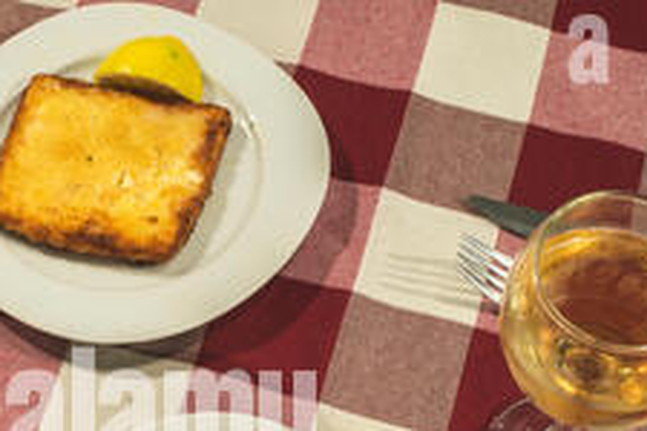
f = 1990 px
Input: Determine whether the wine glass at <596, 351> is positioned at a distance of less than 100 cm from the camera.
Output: yes
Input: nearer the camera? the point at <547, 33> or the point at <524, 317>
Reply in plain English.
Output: Of the point at <547, 33> and the point at <524, 317>, nearest the camera position is the point at <524, 317>.
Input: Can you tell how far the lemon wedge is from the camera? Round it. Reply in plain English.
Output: The lemon wedge has a depth from the camera of 87 cm.
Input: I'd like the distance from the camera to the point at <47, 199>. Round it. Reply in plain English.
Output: The photo places the point at <47, 199> at a depth of 85 cm.
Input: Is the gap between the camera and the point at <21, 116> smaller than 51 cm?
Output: no
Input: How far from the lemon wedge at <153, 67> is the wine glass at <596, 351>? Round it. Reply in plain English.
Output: The wine glass at <596, 351> and the lemon wedge at <153, 67> are 25 cm apart.
